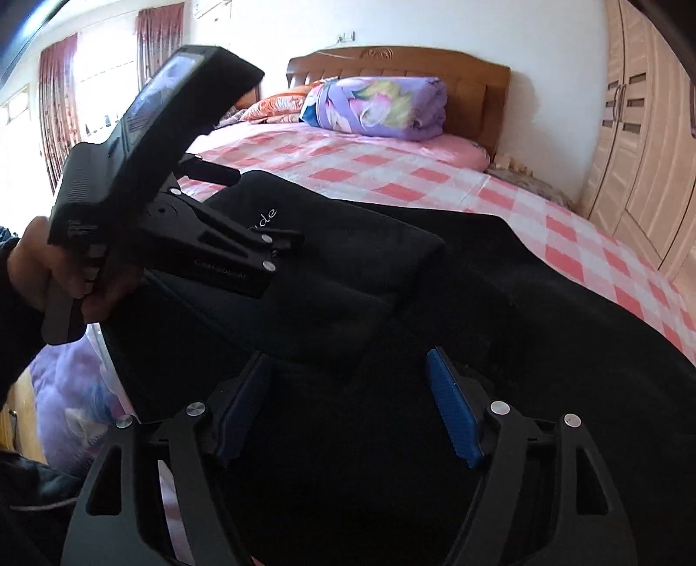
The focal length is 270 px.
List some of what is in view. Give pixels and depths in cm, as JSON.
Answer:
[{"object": "wooden headboard", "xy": [403, 65], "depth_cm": 124.5}]

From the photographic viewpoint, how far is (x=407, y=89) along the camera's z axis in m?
0.953

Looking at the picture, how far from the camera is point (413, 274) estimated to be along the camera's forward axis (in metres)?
0.145

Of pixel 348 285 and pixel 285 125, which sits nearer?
pixel 348 285

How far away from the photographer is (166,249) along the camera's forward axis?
10.0 cm

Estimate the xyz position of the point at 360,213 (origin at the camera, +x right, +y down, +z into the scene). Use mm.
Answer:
(8, -55, 189)

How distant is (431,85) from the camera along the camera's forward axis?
3.222ft

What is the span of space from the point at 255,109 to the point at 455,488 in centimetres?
201.0

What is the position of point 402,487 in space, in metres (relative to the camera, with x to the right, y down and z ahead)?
(0.021, 0.078, 0.084)

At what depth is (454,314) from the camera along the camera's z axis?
0.442 feet

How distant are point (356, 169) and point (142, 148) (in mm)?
366

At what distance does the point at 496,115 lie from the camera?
1.150 meters

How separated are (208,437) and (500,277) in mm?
197

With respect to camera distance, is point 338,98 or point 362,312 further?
point 338,98

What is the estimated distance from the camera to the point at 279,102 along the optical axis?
1.365 meters

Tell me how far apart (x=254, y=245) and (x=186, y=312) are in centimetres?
5.7

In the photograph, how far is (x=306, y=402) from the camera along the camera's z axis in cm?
10.5

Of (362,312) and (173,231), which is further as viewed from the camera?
(362,312)
